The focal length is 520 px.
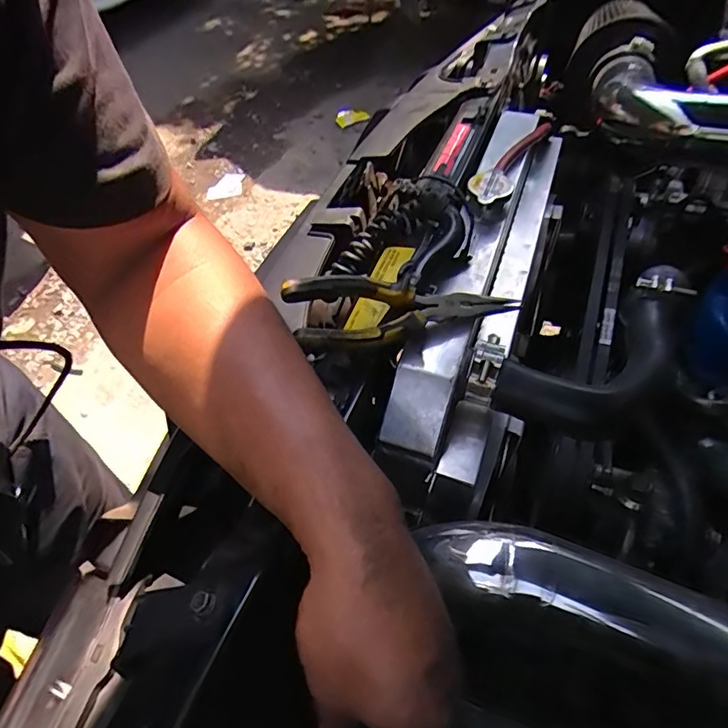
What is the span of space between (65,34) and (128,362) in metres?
0.176

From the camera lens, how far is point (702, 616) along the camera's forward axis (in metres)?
0.317

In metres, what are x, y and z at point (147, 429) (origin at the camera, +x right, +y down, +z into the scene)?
(-0.660, 0.198, 1.588)

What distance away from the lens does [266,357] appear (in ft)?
0.993

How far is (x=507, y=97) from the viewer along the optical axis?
704mm

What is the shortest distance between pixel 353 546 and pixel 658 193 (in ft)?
1.992

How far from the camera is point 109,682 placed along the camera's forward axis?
0.291 m

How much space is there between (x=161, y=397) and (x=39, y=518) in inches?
11.38

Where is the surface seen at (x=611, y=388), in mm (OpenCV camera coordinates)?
(184, 18, 386)

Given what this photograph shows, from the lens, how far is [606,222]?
0.660 metres

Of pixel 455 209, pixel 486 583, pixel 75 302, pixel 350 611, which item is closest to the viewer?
pixel 350 611

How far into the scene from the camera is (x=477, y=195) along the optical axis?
19.27 inches

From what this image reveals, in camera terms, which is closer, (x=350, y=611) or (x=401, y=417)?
(x=350, y=611)

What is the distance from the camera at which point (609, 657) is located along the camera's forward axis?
32.3 cm

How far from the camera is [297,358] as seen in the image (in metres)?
0.318

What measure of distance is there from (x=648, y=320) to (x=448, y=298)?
207 millimetres

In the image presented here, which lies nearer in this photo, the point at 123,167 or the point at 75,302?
the point at 123,167

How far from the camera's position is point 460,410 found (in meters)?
0.440

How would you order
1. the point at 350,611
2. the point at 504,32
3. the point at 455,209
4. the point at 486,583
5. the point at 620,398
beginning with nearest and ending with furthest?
the point at 350,611 < the point at 486,583 < the point at 620,398 < the point at 455,209 < the point at 504,32

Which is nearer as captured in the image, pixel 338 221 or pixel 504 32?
pixel 338 221

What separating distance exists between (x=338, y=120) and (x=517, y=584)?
2313 mm

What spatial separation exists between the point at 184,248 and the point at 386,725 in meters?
0.276

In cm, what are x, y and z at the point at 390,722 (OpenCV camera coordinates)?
(1.3, 17.0, 24.7)
